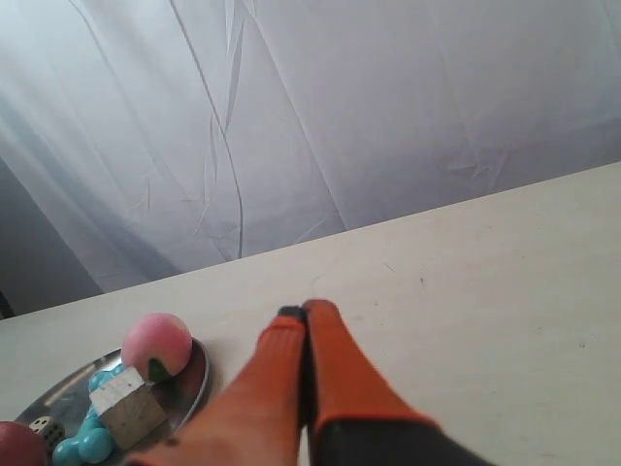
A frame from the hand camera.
Find which of pixel (394, 200) and pixel (15, 281) lies farther from the camera.
A: pixel (15, 281)
B: pixel (394, 200)
A
dist pixel (47, 425) to pixel (95, 103)?
A: 57.5 cm
B: 261.4 cm
C: 557.1 cm
D: 122.6 cm
A
I need to know: is pixel (178, 446) nearer the camera than pixel (28, 286) is?
A: Yes
B: No
A
At what distance from the camera does pixel (95, 103) appear?
A: 59.9 cm
B: 87.7 cm
B
camera to pixel (47, 425) distance pls
A: 108.0 cm
B: 50.3 cm
C: 232.1 cm
B
Along the viewing direction, how far away is pixel (39, 327)?
A: 46.9 cm
B: 86.8 cm
C: 160.7 cm
B
